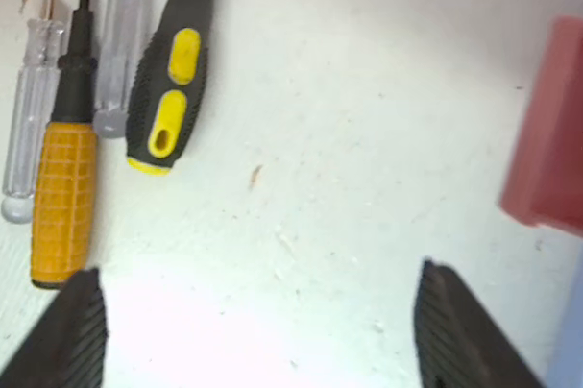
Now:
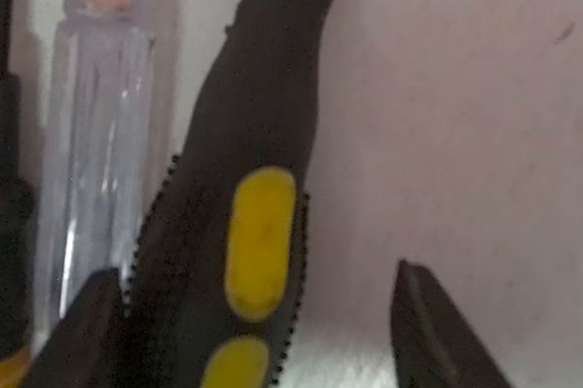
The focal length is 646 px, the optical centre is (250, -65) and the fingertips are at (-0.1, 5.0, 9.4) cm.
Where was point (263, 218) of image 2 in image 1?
[186, 47]
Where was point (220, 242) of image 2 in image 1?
[167, 55]
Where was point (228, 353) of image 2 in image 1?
[168, 96]
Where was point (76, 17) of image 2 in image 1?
out of view
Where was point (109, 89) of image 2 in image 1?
[129, 9]
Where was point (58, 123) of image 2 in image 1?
[108, 30]
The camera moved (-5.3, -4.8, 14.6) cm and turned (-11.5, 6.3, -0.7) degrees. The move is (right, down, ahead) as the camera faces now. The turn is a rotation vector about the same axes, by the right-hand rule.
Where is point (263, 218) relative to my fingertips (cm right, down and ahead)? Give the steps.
In image 1: (186, 47)
Lens distortion: small
Corrected for the turn = (186, 47) rotated by (11.5, -6.3, 0.7) degrees = (114, -84)
Parallax in y = -84 - 218 = -302 px
Pixels from centre = -84 - (-65) = -19 px
Depth = (focal length * move down - pixels from centre * move ahead) / parallax = (646 * (-4.8) - (-19) * 14.6) / (-302) = (-3100.8 - (-277.4)) / (-302) = -2823.4 / (-302) = 9.3 cm
Right of the camera ≈ 0.2 cm
Down from the camera ≈ 3.8 cm
Offset = (right, down, depth) - fingertips = (0.2, 3.8, 9.3) - (-0.1, 5.0, 9.4) = (0.3, -1.2, -0.1) cm
Would closing now pinch that exact spot? maybe
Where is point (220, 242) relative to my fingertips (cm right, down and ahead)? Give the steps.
In image 1: (167, 55)
Lens distortion: small
Corrected for the turn = (167, 55) rotated by (11.5, -6.3, 0.7) degrees = (95, -77)
Parallax in y = -77 - 242 = -319 px
Pixels from centre = -77 - (-65) = -12 px
Depth = (focal length * move down - pixels from centre * move ahead) / parallax = (646 * (-4.8) - (-12) * 14.6) / (-319) = (-3100.8 - (-175.2)) / (-319) = -2925.6 / (-319) = 9.2 cm
Right of the camera ≈ -0.4 cm
Down from the camera ≈ 4.1 cm
Offset = (right, down, depth) - fingertips = (-0.4, 4.1, 9.2) - (-0.1, 5.0, 9.4) = (-0.3, -0.9, -0.2) cm
Would closing now pinch that exact spot? yes
